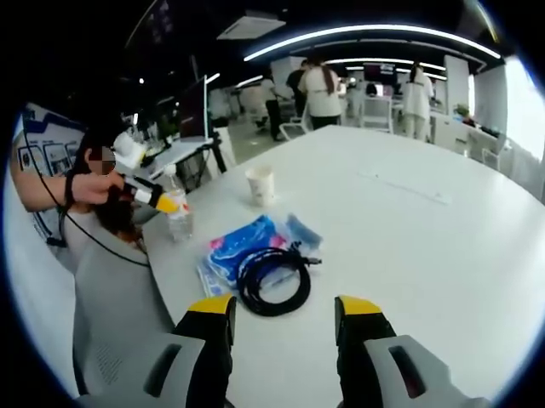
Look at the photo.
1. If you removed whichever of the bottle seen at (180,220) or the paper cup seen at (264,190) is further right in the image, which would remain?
the bottle
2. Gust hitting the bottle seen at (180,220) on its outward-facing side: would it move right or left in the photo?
right
